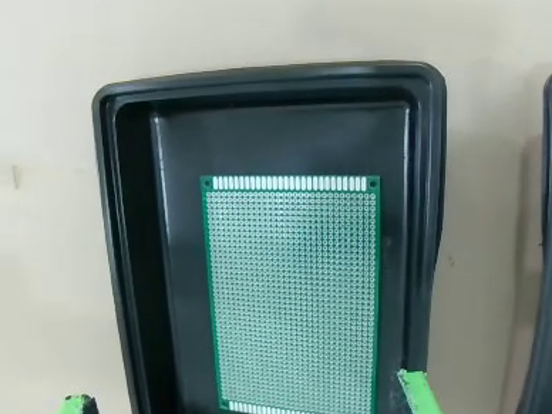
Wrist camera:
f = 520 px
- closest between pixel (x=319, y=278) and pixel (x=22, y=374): Pixel (x=319, y=278).
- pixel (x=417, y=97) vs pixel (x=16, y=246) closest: Pixel (x=417, y=97).
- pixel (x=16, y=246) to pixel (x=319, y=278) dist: 17.9 cm.
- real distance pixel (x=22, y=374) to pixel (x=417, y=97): 28.6 cm.
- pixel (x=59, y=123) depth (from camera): 24.8 cm.
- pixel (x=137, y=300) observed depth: 21.9 cm.
